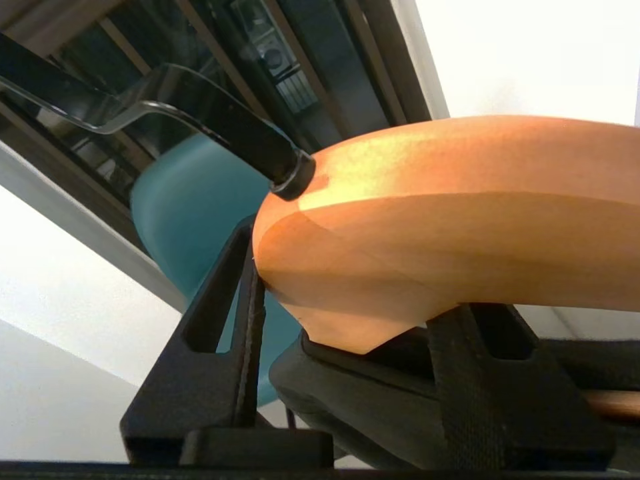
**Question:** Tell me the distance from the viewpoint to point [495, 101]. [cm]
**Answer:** 95.7 cm

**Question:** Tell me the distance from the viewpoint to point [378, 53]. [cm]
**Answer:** 84.8 cm

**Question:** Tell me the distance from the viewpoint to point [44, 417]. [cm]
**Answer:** 98.6 cm

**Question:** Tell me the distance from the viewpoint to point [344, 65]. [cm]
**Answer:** 88.5 cm

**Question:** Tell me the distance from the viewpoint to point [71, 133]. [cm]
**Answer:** 86.1 cm

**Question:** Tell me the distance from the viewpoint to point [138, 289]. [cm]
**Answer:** 106.0 cm

